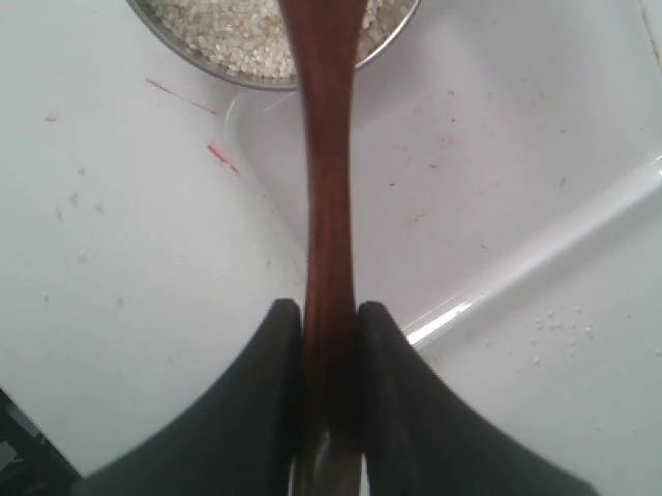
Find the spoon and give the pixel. (328,207)
